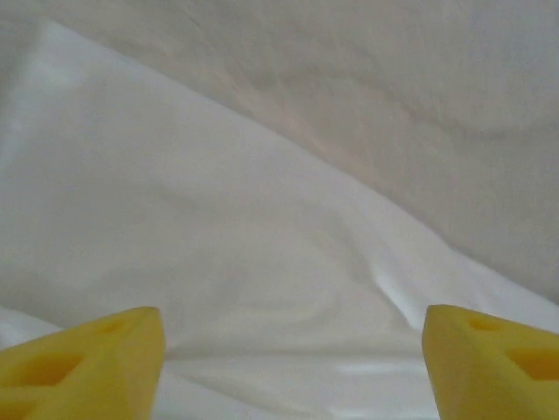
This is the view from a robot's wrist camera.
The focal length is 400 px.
Counting only the direction the gripper points, the white cloth at 134,193 is ahead of the jaw tips by 0.08 m.
Seen from the wrist camera, the white cloth at 134,193 is offset from the fingertips by 0.06 m left.
